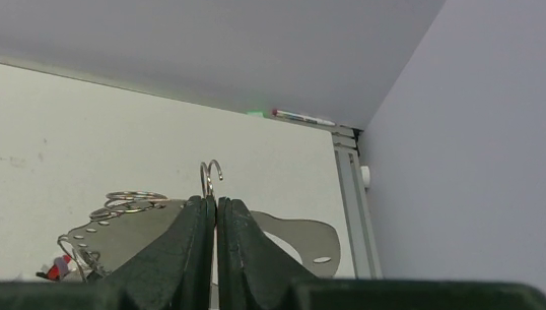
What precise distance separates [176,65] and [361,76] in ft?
1.118

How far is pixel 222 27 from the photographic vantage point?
73.9 cm

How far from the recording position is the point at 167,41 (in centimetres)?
75.5

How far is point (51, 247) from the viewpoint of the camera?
538 millimetres

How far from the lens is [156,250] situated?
0.295ft

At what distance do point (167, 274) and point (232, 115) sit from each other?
0.749 metres

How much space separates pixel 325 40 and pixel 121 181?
41.3 centimetres

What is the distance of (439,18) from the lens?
0.731 m

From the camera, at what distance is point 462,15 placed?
26.47 inches

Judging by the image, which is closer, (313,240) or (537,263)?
(537,263)

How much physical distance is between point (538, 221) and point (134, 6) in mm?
627

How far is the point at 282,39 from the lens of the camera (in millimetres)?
760

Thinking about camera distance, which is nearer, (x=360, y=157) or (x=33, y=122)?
(x=33, y=122)

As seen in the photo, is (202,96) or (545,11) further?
(202,96)

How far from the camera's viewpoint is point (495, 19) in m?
0.599

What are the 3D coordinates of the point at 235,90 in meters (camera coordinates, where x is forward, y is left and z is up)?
(0.842, 0.073, 0.123)

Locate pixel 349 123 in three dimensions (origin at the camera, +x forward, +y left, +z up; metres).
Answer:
(0.913, -0.151, 0.064)

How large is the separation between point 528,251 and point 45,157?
0.624 m

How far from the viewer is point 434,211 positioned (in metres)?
0.641

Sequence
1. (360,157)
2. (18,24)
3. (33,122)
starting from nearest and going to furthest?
(33,122) → (18,24) → (360,157)

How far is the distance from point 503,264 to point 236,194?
363 mm

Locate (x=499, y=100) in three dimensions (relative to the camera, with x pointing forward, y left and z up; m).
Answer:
(0.565, -0.273, 0.067)

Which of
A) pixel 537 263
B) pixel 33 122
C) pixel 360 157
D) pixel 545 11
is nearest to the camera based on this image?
pixel 537 263
